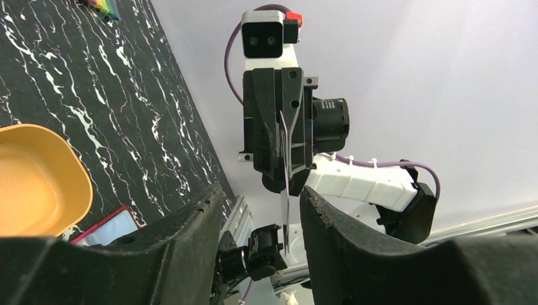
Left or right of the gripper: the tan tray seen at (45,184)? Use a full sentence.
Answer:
For alignment with the tan tray seen at (45,184), the direction of travel is left.
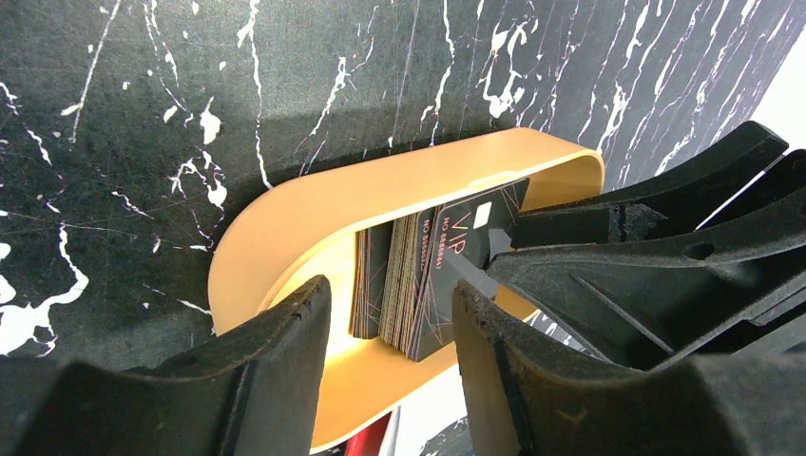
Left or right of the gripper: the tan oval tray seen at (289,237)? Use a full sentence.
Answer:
For alignment with the tan oval tray seen at (289,237), the direction of travel is left.
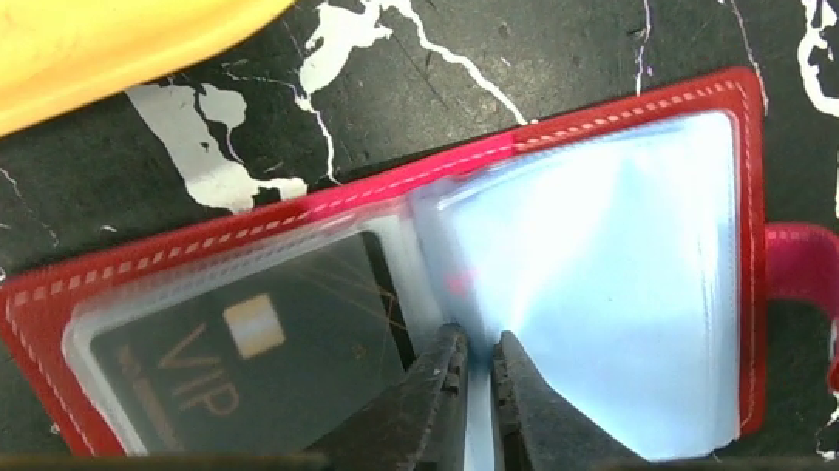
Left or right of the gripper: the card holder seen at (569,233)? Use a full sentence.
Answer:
For alignment with the card holder seen at (569,233), the direction of travel is right.
